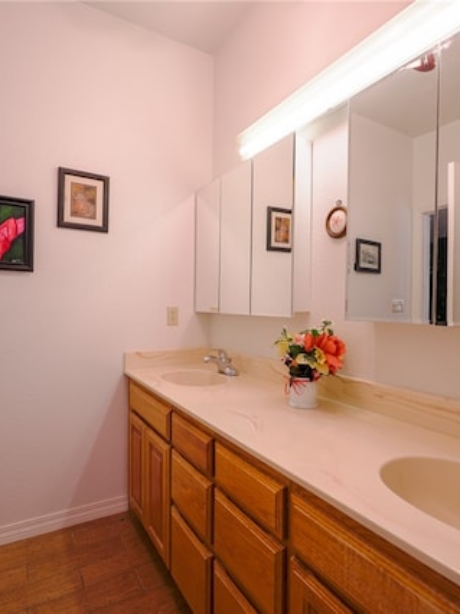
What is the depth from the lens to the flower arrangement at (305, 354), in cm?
127.9
